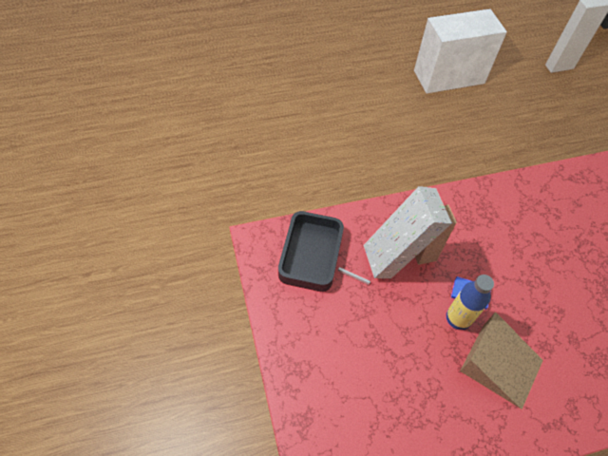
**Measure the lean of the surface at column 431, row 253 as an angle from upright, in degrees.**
0

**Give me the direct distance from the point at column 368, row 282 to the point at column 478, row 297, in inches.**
9.0

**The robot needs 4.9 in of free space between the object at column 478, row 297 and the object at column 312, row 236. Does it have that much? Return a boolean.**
True

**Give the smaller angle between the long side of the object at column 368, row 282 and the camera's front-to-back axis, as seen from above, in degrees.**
66

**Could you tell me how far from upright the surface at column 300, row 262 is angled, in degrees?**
90

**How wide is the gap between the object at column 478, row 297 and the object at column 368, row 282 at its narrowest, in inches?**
6.4

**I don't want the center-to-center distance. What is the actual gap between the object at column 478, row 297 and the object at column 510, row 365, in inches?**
0.8

